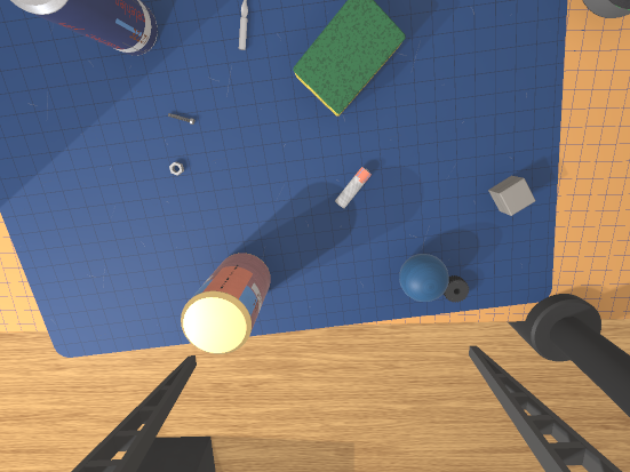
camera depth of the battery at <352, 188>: 15.7 inches
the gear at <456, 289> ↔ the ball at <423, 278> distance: 3.3 inches
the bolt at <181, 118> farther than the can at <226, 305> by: 2.9 inches
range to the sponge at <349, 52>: 13.4 inches
